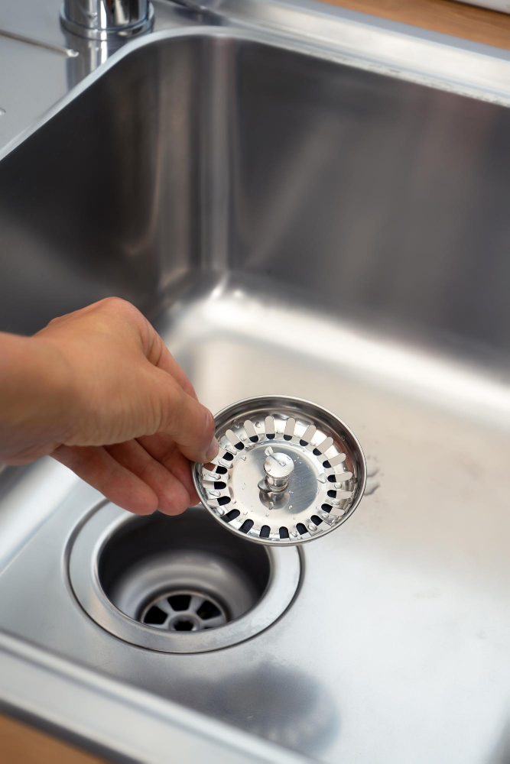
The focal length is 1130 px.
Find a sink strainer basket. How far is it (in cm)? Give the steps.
Position in the image: (281, 471)
Endpoints: (193, 468), (365, 473)
Size in the image = √((365 − 193)² + (473 − 468)²) = 172 px
Real size ≈ 8.2 cm
Depth = focal length × real size / size in the image = 1130 × 8.2 / 172 = 53.9 cm
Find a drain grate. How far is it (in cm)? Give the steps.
Position in the image: (184, 612)
Endpoints: (141, 612), (226, 612)
Size in the image = 226 − 141 = 85 px
Real size ≈ 4.4 cm
Depth = focal length × real size / size in the image = 1130 × 4.4 / 85 = 58.5 cm
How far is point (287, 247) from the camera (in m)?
0.660
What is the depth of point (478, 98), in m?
0.568
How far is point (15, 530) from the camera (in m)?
0.571
